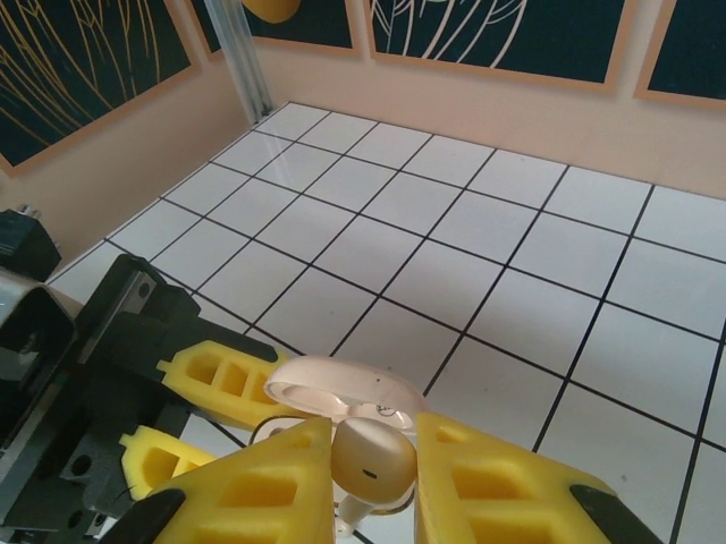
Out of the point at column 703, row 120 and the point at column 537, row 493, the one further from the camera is the point at column 703, row 120.
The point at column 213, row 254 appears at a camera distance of fifty-seven centimetres.
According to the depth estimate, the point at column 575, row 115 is fifty-three centimetres from the camera.
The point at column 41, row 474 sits fourteen centimetres from the camera.
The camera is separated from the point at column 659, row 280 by forty-four centimetres.
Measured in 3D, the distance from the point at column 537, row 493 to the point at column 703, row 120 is fifty-five centimetres.
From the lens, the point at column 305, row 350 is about forty-five centimetres away.
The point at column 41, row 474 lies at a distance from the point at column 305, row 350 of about thirty-two centimetres.
